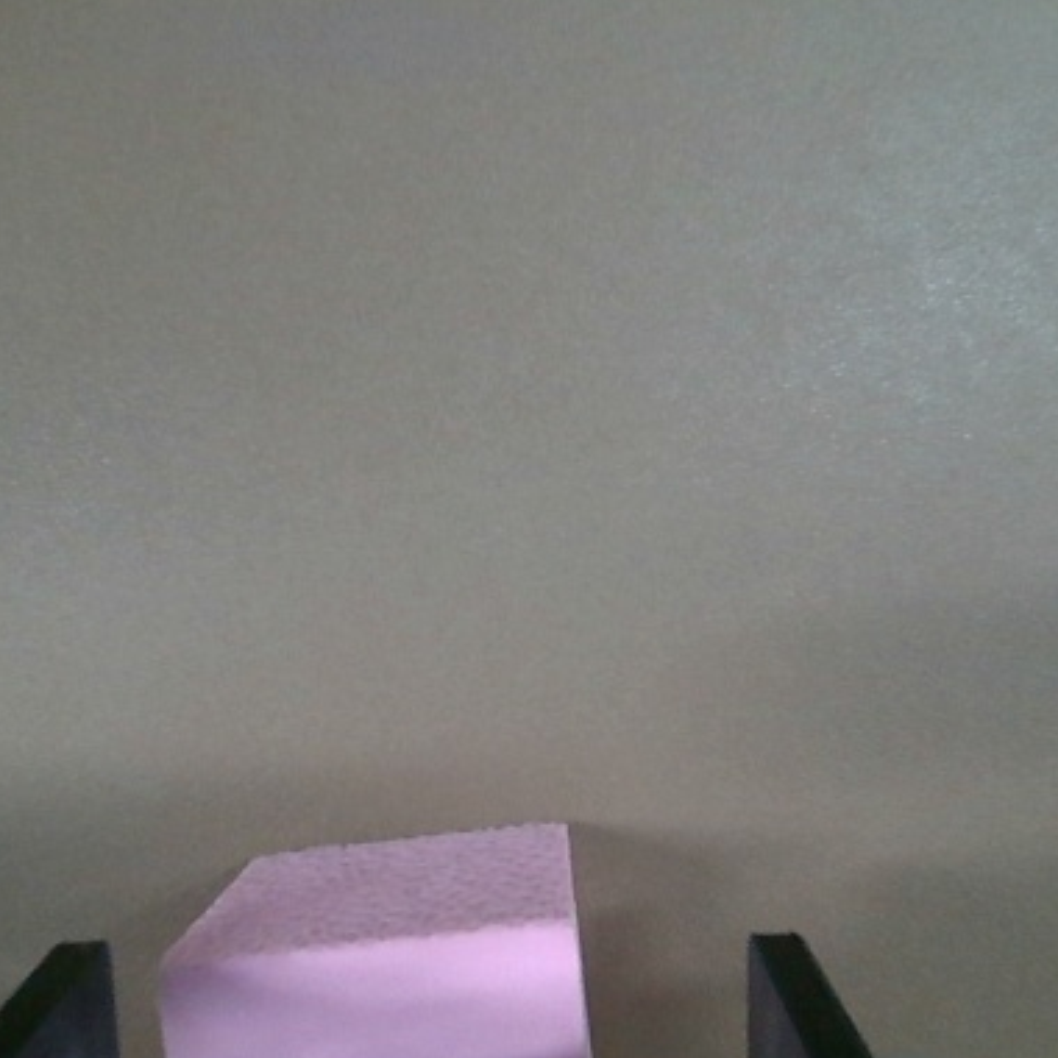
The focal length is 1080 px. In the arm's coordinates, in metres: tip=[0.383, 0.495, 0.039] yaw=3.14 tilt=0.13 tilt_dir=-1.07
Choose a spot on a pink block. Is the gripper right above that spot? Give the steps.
Pink block: pixel (377, 1003)
Spot straight below the gripper: (437, 950)
Offset right in the image ≈ -0.006 m
Offset up in the image ≈ -0.001 m
Image right, in the arm's axes = (cos(yaw), sin(yaw)) = (cos(3.14), sin(3.14)) = (-1.000, 0.002)
Image up, in the arm's axes = (-sin(yaw), cos(yaw)) = (-0.002, -1.000)
Move = offset right × image right + offset up × image up = -0.006 × (-1.000, 0.002) + (-0.001) × (-0.002, -1.000) = (0.006, 0.001) m
New position = tip + move = (0.383, 0.495) + (0.006, 0.001) = (0.389, 0.496) m
Distance to move = √(0.006² + 0.001²) = 0.006 m
Lined up (within 0.02 m)? 0.006 < 0.02, so yes
